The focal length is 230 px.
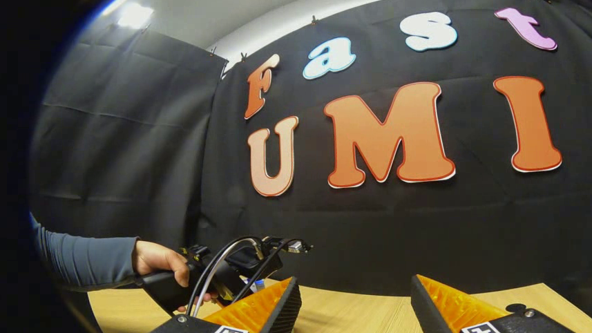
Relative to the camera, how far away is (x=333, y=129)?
2.176 feet

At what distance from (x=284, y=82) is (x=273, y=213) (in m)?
0.611

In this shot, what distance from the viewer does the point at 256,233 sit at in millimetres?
853

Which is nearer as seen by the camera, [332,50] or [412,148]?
[412,148]

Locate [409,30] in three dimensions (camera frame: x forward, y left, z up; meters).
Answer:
(0.547, -0.341, 0.554)

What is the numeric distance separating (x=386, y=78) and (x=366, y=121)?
172 mm

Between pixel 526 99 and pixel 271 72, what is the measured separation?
3.349ft

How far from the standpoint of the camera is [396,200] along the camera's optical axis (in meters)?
0.504

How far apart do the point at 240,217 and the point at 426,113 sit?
84.2 centimetres

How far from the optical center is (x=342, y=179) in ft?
2.018

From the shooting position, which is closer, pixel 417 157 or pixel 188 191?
pixel 417 157

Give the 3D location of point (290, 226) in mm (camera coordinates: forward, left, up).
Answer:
(737, 25, -233)

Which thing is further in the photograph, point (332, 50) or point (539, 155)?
point (332, 50)

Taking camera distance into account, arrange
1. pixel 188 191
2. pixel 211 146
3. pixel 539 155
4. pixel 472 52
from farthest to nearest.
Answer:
pixel 211 146 → pixel 188 191 → pixel 472 52 → pixel 539 155

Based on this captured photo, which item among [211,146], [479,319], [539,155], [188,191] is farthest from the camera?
[211,146]

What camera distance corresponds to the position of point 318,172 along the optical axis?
68.1cm

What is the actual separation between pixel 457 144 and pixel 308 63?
685mm

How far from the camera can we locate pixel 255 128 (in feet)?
3.149

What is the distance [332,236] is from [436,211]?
1.042 feet

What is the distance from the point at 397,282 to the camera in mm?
470

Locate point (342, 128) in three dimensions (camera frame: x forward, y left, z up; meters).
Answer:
(0.637, -0.133, 0.128)

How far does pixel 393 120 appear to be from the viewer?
530 mm

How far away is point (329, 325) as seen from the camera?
0.361 metres
